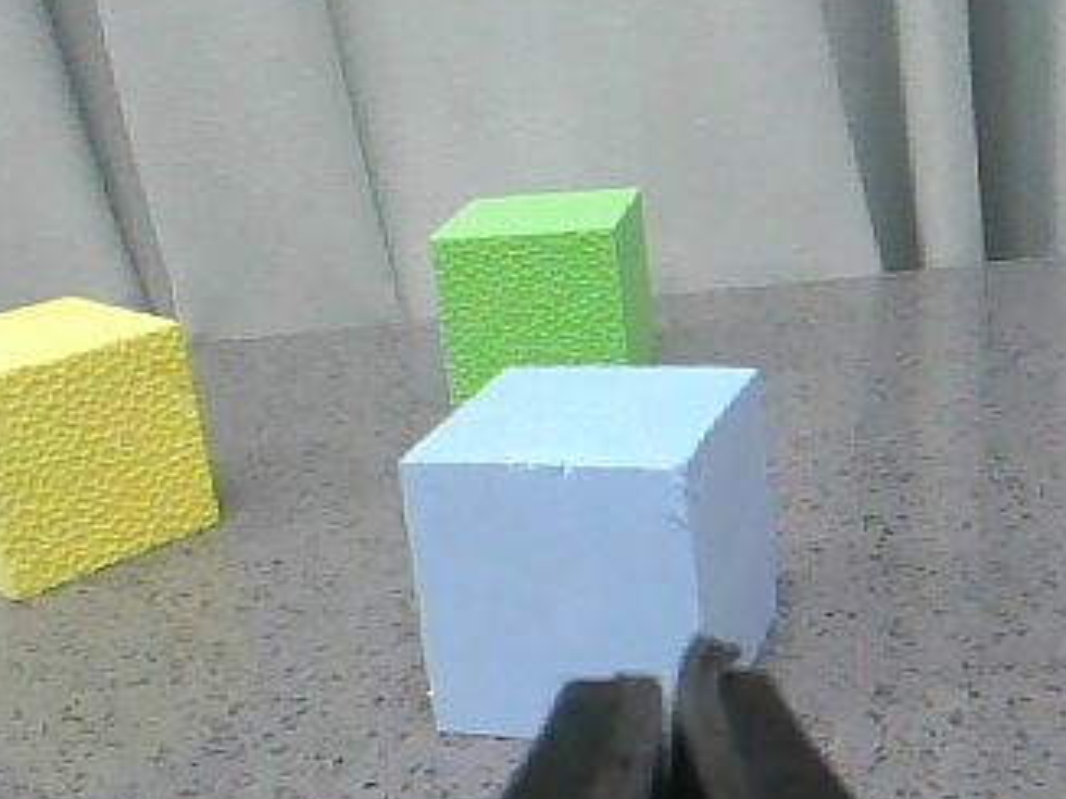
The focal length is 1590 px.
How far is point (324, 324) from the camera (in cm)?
64.3
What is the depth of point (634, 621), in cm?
30.8
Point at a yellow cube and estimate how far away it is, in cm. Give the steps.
Location: (44, 422)
Edge pixels: (17, 312), (85, 571)
Size in the image = √((85 − 17)² + (571 − 312)²) = 268 px
Physical size ≈ 7.6 cm
Depth = focal length × physical size ÷ size in the image = 1590 × 7.6 ÷ 268 = 45.1 cm
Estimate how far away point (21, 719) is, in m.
0.35
